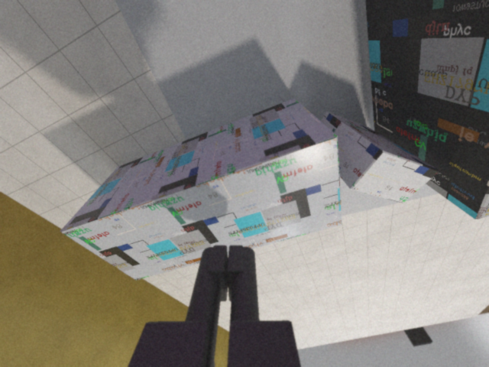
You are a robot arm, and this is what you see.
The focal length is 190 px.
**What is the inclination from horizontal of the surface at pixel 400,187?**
0 deg.

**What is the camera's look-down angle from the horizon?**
53 deg.

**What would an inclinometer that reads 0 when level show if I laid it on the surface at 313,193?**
0 deg.

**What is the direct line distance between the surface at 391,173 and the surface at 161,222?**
16.4 cm.

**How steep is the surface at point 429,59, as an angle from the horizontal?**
90 deg.

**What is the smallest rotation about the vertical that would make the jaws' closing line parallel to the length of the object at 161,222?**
20 deg.

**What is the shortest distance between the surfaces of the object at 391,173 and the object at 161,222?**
0.8 cm.

